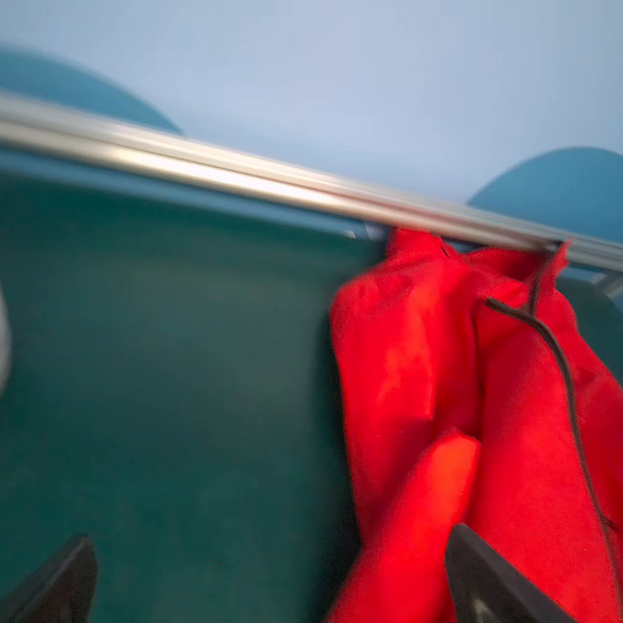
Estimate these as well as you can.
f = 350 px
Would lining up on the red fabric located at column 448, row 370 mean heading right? Yes.
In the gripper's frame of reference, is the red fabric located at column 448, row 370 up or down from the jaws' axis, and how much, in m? down 0.099
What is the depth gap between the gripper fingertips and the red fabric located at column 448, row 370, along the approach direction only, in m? 0.251
